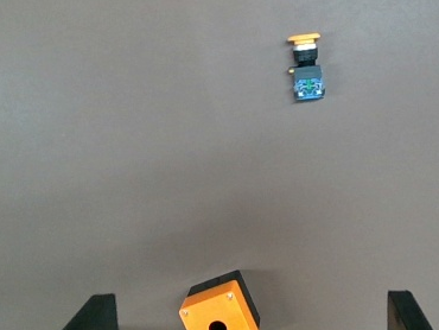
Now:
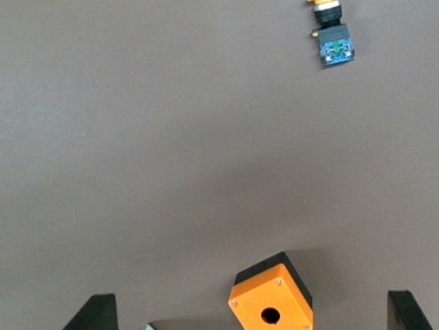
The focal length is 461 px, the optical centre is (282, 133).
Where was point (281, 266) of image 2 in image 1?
[234, 282]
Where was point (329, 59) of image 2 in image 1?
[301, 95]
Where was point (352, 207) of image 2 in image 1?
[308, 234]
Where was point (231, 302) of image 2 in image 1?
[182, 311]
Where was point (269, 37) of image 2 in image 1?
[250, 68]
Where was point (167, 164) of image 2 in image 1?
[139, 173]
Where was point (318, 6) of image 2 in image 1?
[297, 46]
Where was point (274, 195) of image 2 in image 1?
[236, 214]
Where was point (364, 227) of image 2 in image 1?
[317, 254]
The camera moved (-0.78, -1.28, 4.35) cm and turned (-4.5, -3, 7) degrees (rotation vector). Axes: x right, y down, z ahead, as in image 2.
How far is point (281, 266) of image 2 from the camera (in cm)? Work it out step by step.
In image 1: (234, 282)
Lens distortion: small
With the camera's turn undone = (234, 282) rotated by (4.5, 3, -7) degrees = (275, 246)
Parallax in y = 246 − 266 = -20 px
Pixels from centre = 246 − 133 = 113 px
Depth = (focal length × move down − pixels from centre × move ahead) / parallax = (461 × (-1.28) − 113 × 4.35) / (-20) = (-590.08 − 491.55) / (-20) = -1081.63 / (-20) = 54.1 cm
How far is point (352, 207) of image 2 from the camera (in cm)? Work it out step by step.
In image 1: (308, 234)
Lens distortion: small
With the camera's turn undone = (308, 234) rotated by (4.5, 3, -7) degrees = (342, 192)
Parallax in y = 192 − 207 = -15 px
Pixels from centre = 192 − 133 = 59 px
Depth = (focal length × move down − pixels from centre × move ahead) / parallax = (461 × (-1.28) − 59 × 4.35) / (-15) = (-590.08 − 256.65) / (-15) = -846.73 / (-15) = 56.4 cm
